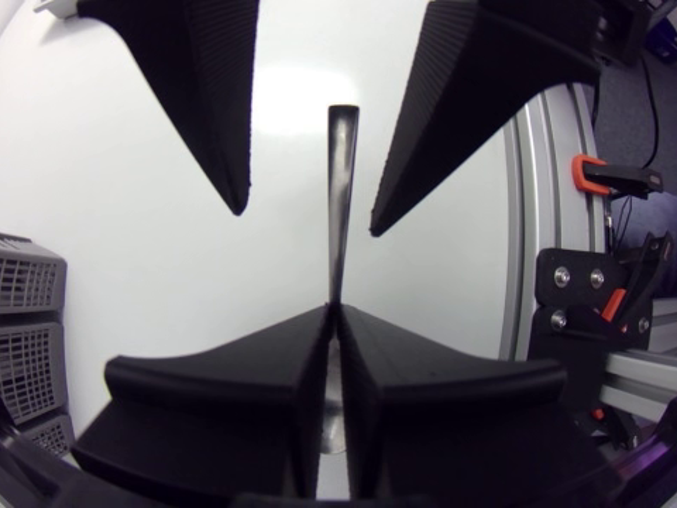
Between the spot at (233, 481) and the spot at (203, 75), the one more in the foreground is the spot at (233, 481).
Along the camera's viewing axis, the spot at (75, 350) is 0.213 m out.
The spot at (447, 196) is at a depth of 0.230 m.
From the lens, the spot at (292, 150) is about 0.229 m away.
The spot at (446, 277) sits 0.226 m from the camera.
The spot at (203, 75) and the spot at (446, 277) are 0.208 m apart.
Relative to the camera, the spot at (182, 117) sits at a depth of 0.069 m.
